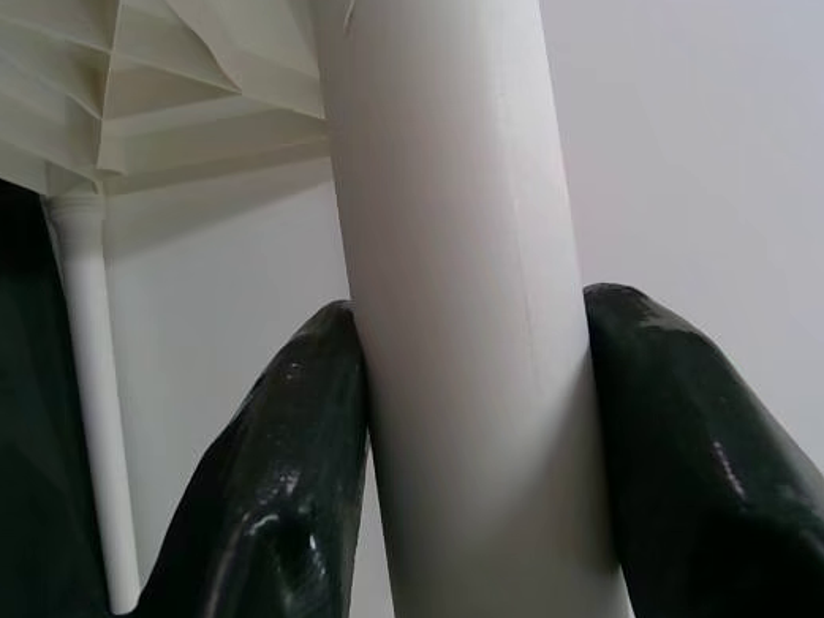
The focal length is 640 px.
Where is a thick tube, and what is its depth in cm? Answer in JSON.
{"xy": [435, 71], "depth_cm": 7.6}
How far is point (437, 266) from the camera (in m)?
0.076
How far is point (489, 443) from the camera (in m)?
0.073
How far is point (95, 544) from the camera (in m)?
0.513
